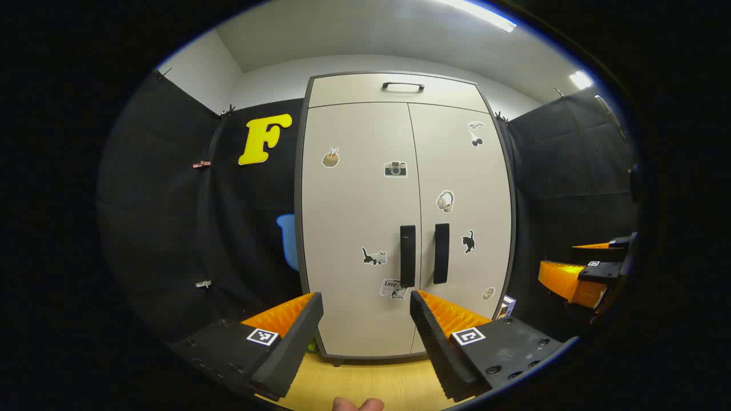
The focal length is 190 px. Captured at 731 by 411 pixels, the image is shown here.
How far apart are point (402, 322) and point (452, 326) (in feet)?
1.256

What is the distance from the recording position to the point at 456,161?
376mm

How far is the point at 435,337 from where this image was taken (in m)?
0.071

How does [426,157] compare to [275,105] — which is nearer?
[426,157]

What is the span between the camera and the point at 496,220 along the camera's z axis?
0.363 m

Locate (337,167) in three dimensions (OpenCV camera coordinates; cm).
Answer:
(-5.9, -10.1, 38.3)

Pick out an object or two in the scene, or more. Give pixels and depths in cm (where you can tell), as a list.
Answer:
- wooden floor [365,382]
- shoe cabinet [408,228]: 33.8 cm

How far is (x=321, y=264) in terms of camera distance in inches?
14.84

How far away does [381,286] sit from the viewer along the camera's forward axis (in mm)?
373

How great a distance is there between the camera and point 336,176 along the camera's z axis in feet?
1.255

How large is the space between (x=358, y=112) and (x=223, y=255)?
0.953 meters

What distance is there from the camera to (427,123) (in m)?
0.385

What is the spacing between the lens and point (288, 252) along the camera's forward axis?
775mm

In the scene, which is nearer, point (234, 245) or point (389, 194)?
point (389, 194)

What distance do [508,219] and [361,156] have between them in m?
0.407

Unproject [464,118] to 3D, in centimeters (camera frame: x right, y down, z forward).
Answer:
(26.7, -27.6, 38.3)

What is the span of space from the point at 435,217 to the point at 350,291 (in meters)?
0.267
